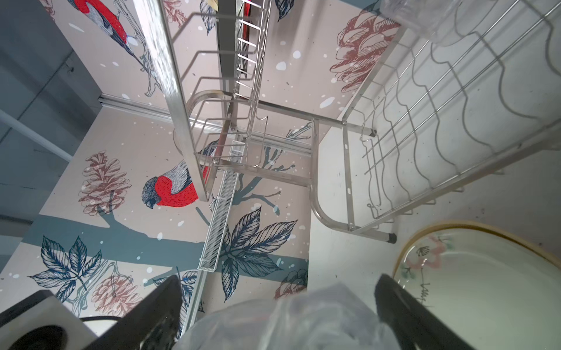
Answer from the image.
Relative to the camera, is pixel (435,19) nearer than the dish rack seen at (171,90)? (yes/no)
no

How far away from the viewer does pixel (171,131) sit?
~86.0 centimetres

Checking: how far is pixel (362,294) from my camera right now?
~39.4 centimetres

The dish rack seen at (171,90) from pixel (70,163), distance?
~93.3 centimetres

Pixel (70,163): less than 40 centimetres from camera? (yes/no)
no

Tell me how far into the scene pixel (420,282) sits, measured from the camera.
~24.8 centimetres

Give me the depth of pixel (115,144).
~79.2 centimetres

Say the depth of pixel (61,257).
~63.3 centimetres

